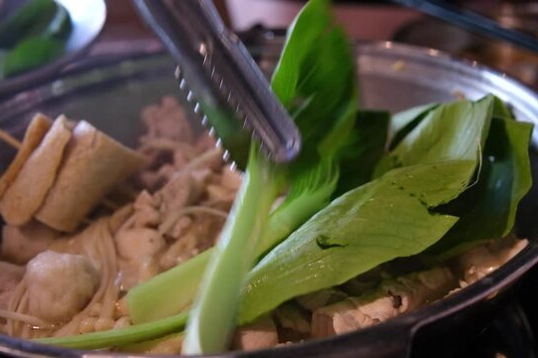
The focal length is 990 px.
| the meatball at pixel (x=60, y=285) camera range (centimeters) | 43.8 |
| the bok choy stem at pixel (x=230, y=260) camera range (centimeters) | 40.8 |
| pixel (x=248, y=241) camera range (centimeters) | 42.3 |
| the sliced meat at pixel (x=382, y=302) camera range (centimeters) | 40.9 |
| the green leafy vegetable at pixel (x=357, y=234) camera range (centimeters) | 40.6 |
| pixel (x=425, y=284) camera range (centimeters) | 42.6 |
